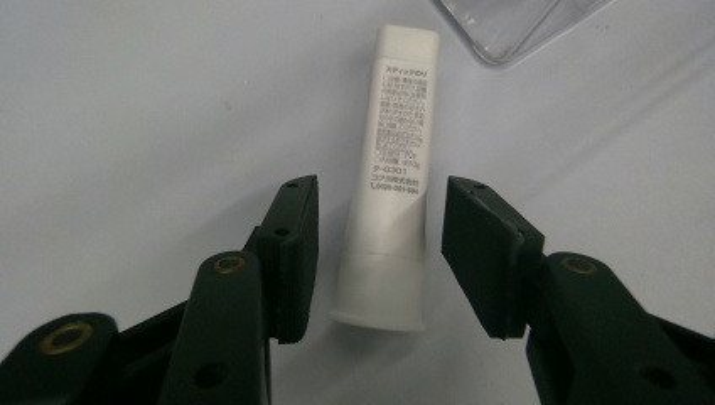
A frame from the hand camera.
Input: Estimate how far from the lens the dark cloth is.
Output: not visible
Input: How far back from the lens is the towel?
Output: not found
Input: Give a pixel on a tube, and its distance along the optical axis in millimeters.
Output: (388, 169), 100 mm
